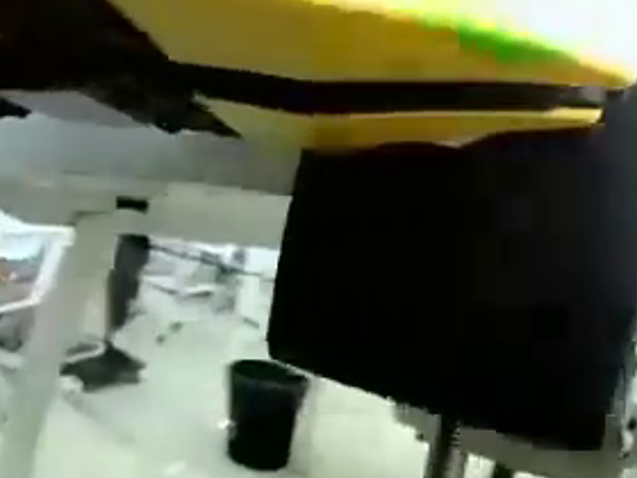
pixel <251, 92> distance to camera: 0.05 m
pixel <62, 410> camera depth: 1.34 m
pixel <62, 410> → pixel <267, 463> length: 0.71 m
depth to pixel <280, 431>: 1.29 m
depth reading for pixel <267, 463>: 1.29 m
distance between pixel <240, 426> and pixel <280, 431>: 0.12 m
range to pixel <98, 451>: 1.16 m
